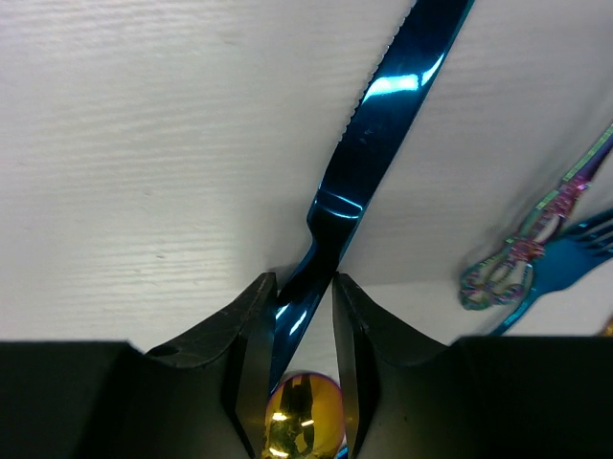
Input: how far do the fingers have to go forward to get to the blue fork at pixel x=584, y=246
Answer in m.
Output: approx. 0.009 metres
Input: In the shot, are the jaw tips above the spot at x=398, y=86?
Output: no
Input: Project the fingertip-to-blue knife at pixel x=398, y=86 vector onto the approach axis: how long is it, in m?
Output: approx. 0.033 metres
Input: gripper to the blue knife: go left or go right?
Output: right
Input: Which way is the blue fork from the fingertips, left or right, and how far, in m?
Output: 0.109 metres to the right
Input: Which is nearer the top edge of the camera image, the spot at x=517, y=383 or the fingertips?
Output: the fingertips
